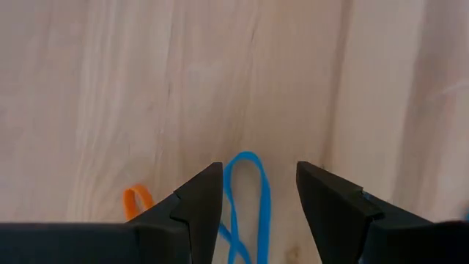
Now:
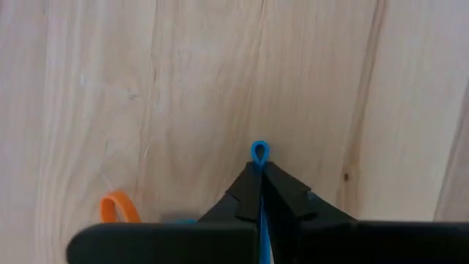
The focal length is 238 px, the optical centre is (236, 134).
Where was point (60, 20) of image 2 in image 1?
[94, 48]
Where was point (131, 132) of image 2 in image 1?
[149, 136]
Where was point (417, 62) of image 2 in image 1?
[370, 82]
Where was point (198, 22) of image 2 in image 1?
[204, 50]
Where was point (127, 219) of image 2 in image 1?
[145, 206]
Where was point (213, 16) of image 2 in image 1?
[215, 46]
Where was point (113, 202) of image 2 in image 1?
[133, 192]
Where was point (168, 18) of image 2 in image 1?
[180, 47]
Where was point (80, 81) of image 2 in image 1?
[109, 95]
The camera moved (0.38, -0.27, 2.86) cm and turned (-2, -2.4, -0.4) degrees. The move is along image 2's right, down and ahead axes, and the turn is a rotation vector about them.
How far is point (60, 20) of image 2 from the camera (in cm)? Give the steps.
Match in image 1: (94, 48)
Lens distortion: small
With the camera's turn undone = (94, 48) rotated by (2, 2.4, 0.4) degrees = (106, 40)
Disparity in x = 106 - 60 = 46 px
Pixels from centre = 106 - 236 = -130 px
Depth = (focal length × move right - pixels from centre × move ahead) / disparity = (238 × 0.38 - (-130) × 2.86) / 46 = (90.44 - (-371.8)) / 46 = 462.24 / 46 = 10.0 cm
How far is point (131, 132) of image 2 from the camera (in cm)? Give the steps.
Match in image 1: (149, 136)
Lens distortion: small
With the camera's turn undone = (149, 136) rotated by (2, 2.4, 0.4) degrees = (160, 127)
Disparity in x = 160 - 131 = 29 px
Pixels from centre = 160 - 236 = -76 px
Depth = (focal length × move right - pixels from centre × move ahead) / disparity = (238 × 0.38 - (-76) × 2.86) / 29 = (90.44 - (-217.36)) / 29 = 307.8 / 29 = 10.6 cm
